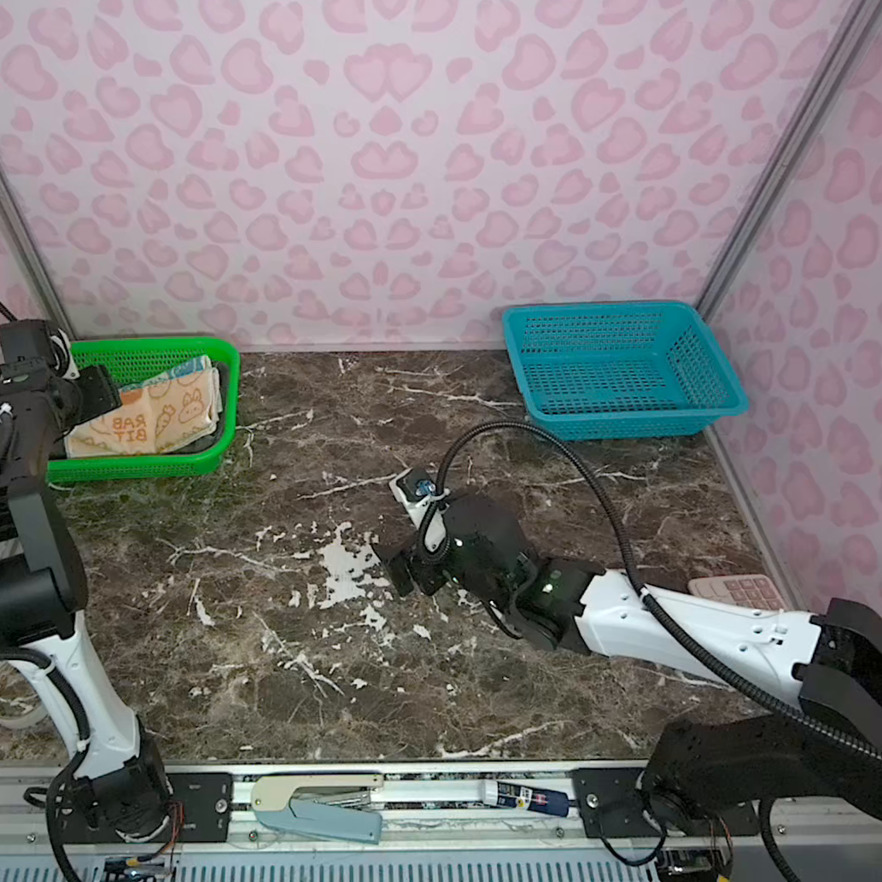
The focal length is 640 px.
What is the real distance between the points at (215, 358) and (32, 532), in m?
0.61
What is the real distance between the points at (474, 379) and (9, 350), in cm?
76.7
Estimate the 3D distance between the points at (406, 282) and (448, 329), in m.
0.14
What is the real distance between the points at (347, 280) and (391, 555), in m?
0.58
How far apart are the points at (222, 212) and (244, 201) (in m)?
0.04
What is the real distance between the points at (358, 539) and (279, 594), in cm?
14.5
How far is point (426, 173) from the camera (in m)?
1.00
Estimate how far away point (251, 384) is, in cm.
118.0
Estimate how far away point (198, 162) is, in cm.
98.1
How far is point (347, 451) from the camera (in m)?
1.08
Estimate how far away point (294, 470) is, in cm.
105.5
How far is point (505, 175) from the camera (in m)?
1.00
